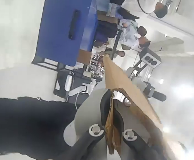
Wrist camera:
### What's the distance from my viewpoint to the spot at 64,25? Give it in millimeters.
Approximately 720 millimeters.

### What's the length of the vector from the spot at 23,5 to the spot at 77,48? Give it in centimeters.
Roughly 32.1 centimeters in a straight line.

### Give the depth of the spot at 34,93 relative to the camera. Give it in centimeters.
The depth is 234.3 centimeters.

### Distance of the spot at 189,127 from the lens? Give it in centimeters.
About 443.9 centimeters.

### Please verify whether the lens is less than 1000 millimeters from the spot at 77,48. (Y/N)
Y.

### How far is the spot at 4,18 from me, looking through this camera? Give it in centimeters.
The depth is 39.4 centimeters.

